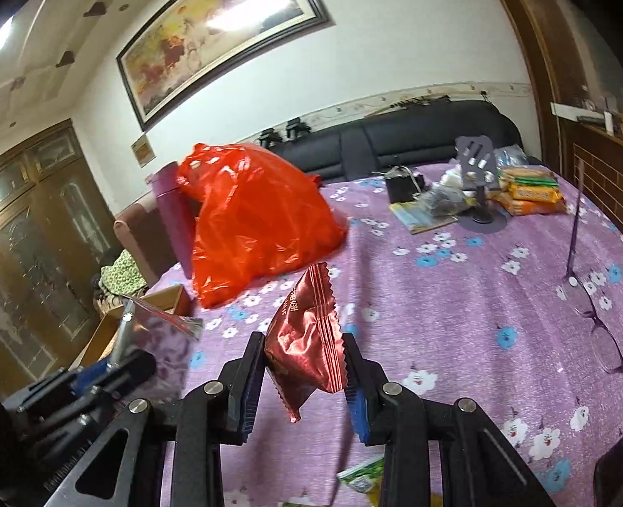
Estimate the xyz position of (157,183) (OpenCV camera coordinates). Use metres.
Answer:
(-0.280, -0.134, 0.397)

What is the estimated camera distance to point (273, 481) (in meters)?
0.133

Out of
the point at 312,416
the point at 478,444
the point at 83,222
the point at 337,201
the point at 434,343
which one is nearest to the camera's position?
the point at 478,444

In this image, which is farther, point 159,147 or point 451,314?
point 159,147

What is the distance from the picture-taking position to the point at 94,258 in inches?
92.98

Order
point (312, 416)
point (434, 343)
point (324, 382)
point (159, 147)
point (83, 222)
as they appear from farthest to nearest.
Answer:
point (83, 222)
point (159, 147)
point (434, 343)
point (312, 416)
point (324, 382)

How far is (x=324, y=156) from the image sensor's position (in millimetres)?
1433

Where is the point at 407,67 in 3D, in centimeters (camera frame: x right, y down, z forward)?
(59.0, -113.3, 116.9)

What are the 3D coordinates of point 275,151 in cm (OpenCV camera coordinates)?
(-23.1, -67.3, 157.6)

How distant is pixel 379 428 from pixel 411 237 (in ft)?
1.069

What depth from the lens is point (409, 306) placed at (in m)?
0.246

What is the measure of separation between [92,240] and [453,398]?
3624mm

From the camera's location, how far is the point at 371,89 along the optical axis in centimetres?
133.0

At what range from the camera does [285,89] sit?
1.461m

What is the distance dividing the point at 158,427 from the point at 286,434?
149 mm

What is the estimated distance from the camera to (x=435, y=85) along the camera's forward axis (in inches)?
46.03

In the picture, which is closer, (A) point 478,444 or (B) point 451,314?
(A) point 478,444

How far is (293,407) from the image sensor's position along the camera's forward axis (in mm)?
103

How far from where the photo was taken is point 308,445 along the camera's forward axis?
0.155 metres

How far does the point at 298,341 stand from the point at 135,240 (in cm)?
145.6

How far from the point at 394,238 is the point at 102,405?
1.231 feet

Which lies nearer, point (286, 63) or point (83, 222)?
point (286, 63)

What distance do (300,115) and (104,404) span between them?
5.860 feet
